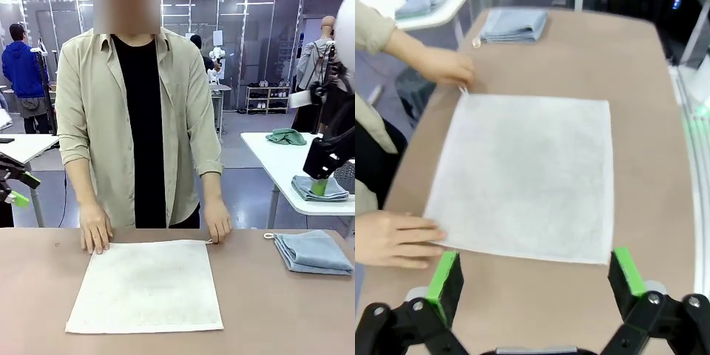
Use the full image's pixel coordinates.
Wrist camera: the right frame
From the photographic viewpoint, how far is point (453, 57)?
0.507 metres

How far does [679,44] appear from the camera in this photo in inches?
83.36

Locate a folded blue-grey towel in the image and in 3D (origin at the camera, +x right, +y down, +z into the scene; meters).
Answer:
(515, 24), at (-0.052, -0.453, 0.708)

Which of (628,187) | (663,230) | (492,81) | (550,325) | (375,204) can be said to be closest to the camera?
(550,325)

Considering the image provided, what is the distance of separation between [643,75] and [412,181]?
0.602 m

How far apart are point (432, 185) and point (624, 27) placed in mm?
737

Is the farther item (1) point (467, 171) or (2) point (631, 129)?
(2) point (631, 129)

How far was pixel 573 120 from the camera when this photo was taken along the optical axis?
0.555 metres

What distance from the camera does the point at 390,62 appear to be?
210.9cm

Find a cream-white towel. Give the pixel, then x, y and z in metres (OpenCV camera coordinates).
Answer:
(529, 174), at (-0.005, -0.006, 0.499)

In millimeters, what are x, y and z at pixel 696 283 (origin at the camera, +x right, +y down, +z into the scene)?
(385, 247, 511)

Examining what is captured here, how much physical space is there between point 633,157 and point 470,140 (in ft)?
1.090

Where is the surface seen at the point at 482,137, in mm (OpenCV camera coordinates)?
(-102, -81, 542)

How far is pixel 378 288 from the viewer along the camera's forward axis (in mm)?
407

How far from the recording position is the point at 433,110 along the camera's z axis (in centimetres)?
59.0

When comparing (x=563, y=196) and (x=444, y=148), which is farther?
(x=444, y=148)

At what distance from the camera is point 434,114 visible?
0.584 meters

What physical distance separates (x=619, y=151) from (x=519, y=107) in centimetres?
23.3

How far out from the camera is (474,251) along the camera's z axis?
43.7 centimetres
